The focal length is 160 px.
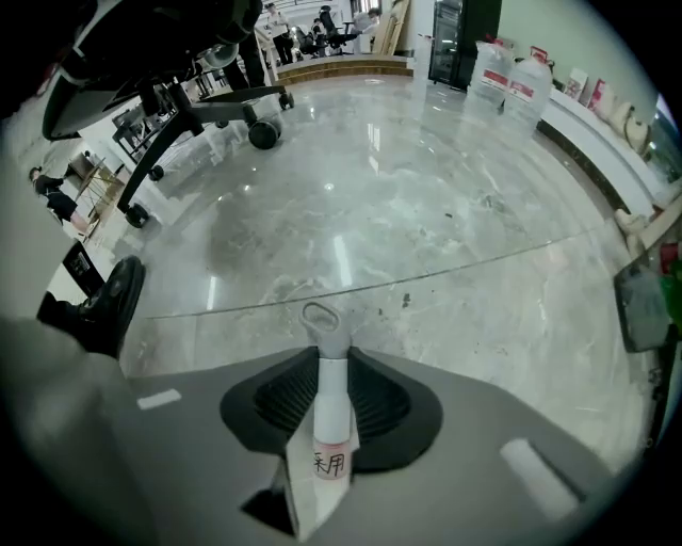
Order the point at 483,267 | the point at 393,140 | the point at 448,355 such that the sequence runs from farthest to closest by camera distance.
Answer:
the point at 393,140
the point at 483,267
the point at 448,355

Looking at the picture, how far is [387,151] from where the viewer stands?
0.22m

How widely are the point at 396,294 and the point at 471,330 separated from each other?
0.243ft

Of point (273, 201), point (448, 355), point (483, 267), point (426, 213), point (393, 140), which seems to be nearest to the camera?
point (448, 355)

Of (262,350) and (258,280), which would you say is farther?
(258,280)

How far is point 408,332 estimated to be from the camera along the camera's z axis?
0.12 meters

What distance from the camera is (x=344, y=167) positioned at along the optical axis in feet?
0.69

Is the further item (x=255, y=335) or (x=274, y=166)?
(x=274, y=166)

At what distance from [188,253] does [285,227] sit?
161mm

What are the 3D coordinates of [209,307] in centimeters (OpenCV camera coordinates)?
(-14.0, 4.1, 14.9)

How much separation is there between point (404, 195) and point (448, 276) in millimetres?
109

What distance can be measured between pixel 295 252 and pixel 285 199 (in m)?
0.09

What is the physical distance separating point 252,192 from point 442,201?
26.7cm

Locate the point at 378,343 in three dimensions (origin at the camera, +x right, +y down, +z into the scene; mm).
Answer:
(35, 59, 120)

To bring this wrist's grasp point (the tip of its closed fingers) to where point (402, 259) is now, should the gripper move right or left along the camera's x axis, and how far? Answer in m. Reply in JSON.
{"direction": "right", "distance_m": 0.069}

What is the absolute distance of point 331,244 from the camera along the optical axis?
0.16m

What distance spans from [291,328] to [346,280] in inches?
2.52

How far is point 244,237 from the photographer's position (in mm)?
181

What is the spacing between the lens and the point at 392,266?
14.3cm

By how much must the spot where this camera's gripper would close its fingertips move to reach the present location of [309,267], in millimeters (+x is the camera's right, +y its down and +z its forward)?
(-18, -57, 47)

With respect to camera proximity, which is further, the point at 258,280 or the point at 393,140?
the point at 393,140

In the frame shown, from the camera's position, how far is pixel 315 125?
305 millimetres

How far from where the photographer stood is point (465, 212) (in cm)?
15.7

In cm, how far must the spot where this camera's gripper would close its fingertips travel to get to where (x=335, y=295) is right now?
4.5

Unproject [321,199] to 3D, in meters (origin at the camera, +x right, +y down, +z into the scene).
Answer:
(-0.018, -0.088, 0.188)

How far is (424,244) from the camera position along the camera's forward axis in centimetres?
14.7
